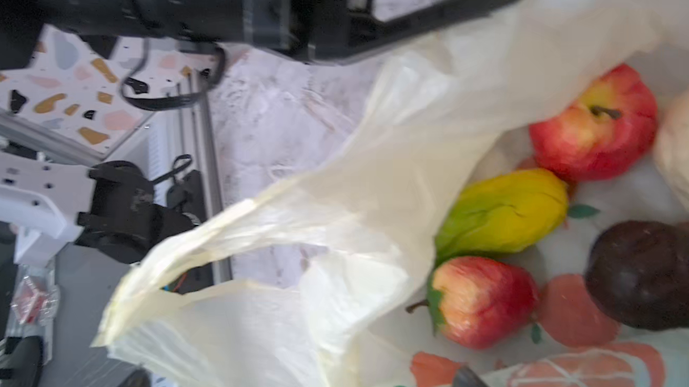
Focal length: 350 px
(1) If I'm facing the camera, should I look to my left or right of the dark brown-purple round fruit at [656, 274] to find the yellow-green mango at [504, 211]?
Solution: right
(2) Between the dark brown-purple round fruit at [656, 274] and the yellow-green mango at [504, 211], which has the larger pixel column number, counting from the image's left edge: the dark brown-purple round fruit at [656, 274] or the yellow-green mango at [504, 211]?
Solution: the dark brown-purple round fruit
